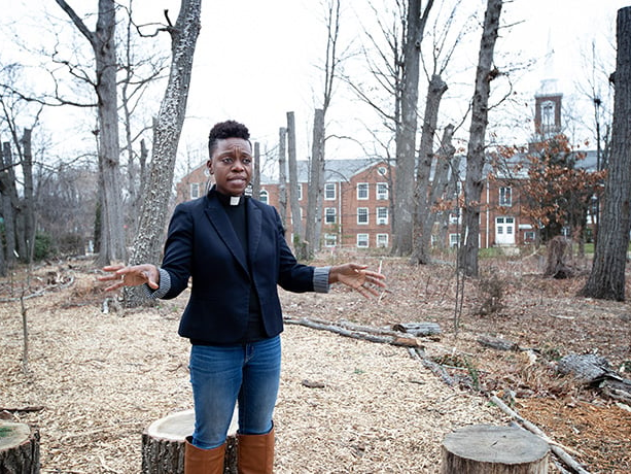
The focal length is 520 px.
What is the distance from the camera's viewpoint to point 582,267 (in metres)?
15.6

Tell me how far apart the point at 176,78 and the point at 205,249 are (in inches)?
277

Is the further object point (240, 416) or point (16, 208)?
point (16, 208)

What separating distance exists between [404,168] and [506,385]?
46.1 ft

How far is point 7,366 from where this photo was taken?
5.51 meters

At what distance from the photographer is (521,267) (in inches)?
582

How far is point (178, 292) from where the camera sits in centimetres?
230

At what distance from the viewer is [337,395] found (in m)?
4.82

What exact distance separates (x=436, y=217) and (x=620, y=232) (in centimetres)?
1482

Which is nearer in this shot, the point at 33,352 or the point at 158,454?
the point at 158,454

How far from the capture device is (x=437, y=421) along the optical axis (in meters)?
4.22

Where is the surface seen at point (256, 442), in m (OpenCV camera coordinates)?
(-0.29, 1.00, 2.52)

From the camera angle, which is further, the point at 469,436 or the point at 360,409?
the point at 360,409

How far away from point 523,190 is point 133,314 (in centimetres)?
1372

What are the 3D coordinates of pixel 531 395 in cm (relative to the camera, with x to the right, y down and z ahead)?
(201, 147, 479)

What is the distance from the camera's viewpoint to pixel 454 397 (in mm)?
4731

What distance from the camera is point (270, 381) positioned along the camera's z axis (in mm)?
2460

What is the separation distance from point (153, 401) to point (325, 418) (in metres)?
1.56

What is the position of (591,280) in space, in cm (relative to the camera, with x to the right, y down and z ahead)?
(567, 90, 1060)

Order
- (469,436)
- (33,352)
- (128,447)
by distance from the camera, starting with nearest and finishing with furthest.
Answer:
(469,436) → (128,447) → (33,352)

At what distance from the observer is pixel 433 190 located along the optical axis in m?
20.4

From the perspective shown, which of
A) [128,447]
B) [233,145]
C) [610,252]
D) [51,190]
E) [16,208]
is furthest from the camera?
[51,190]

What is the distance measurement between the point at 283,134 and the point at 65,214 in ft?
63.3
